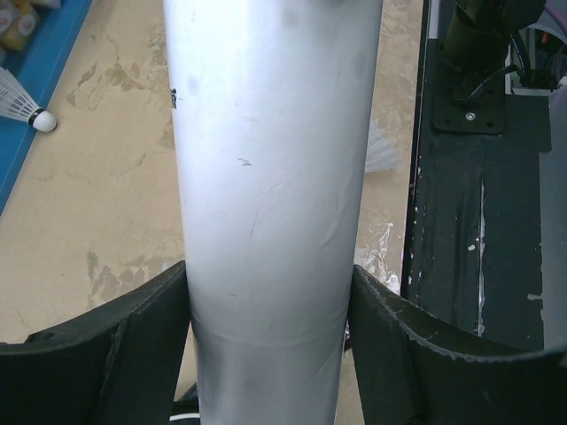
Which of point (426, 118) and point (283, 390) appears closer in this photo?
point (283, 390)

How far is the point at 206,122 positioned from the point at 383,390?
85 millimetres

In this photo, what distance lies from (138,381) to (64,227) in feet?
1.266

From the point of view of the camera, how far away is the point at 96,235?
15.41 inches

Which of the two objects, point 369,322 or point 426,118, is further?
point 426,118

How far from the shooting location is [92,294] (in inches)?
14.49

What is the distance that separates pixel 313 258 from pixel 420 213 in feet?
0.886

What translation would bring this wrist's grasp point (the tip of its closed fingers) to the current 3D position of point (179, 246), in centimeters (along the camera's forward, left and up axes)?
(22.3, 11.0, -0.9)

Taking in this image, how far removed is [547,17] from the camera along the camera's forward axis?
0.394 m

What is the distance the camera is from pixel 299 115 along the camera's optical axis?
0.286 ft

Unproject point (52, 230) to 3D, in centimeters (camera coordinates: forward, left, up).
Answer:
(40.3, 27.9, -1.8)

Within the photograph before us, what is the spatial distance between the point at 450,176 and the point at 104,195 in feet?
1.275

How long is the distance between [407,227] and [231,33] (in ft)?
0.972

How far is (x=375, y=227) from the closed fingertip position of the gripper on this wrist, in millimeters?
220

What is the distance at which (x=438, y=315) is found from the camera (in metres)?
0.306

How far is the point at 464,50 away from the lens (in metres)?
0.346

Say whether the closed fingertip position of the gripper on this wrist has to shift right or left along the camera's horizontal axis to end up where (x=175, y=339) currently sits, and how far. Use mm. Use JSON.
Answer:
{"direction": "left", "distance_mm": 31}

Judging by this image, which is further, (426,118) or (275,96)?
(426,118)

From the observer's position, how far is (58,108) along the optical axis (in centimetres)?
46.6

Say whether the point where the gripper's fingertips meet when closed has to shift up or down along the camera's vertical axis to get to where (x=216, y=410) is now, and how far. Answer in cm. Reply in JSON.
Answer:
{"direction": "down", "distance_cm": 4.7}

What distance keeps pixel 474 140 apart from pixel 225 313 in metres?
0.342

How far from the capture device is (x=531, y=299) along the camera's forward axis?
0.296 meters

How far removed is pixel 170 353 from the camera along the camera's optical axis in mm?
114

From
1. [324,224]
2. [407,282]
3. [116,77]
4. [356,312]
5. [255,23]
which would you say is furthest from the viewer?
[116,77]

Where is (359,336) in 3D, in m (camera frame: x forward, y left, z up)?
(0.117, -0.024, -0.041)

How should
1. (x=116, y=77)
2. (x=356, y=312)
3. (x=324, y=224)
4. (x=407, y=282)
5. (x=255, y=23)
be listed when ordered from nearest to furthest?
(x=255, y=23), (x=324, y=224), (x=356, y=312), (x=407, y=282), (x=116, y=77)

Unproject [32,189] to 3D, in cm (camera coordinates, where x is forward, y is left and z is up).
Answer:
(42.7, 32.1, 3.2)
